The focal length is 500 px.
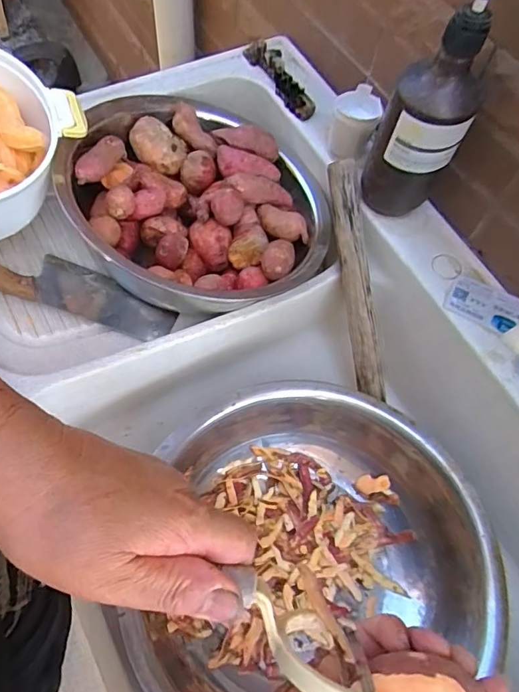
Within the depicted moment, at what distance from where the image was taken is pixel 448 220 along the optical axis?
644 millimetres

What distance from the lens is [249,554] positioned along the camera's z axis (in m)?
0.214

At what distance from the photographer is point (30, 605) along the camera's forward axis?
28.2 centimetres

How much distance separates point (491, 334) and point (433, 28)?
33.1cm

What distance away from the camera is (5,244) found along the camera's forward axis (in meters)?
0.590

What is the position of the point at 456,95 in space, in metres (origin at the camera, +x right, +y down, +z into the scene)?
(0.183, -0.234, 0.502)

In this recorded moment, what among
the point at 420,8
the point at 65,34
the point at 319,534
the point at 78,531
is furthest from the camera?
the point at 65,34

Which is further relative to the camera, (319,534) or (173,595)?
(319,534)

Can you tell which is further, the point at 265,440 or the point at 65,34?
the point at 65,34

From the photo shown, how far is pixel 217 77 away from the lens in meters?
0.733

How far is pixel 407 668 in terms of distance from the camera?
22.5 cm

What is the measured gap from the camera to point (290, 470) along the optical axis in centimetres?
68.1

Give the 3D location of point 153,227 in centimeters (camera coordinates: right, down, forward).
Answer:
(-13.3, -14.6, 61.8)

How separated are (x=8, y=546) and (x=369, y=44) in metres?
0.704

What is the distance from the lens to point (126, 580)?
178 mm

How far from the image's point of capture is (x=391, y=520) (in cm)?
66.6

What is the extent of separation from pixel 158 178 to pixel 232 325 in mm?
222

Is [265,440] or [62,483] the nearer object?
[62,483]

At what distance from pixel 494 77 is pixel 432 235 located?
17.1 centimetres

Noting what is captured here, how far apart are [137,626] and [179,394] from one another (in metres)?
0.300

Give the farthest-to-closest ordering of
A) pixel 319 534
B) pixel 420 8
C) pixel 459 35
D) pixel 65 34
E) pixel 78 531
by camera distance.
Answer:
pixel 65 34 > pixel 319 534 > pixel 420 8 > pixel 459 35 > pixel 78 531

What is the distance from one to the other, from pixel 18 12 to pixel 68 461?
8.095 ft

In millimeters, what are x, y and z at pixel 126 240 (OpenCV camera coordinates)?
(-173, -135, 635)
